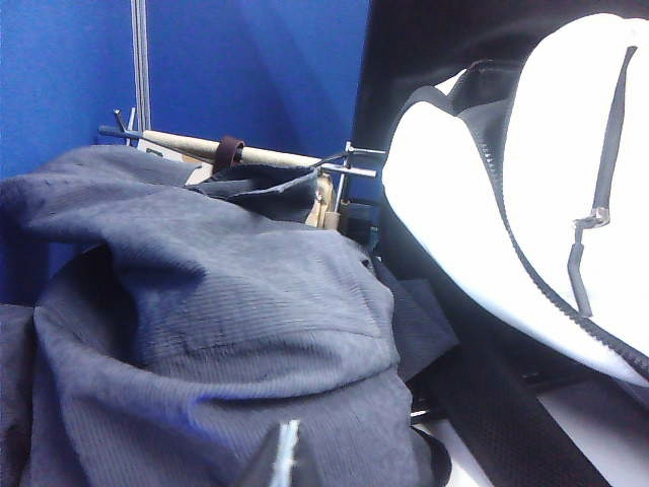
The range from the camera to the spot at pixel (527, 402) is 26.2 cm.
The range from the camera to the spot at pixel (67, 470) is 16.5 cm.
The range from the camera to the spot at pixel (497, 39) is 41.9 cm.
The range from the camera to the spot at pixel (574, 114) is 28.2 cm.
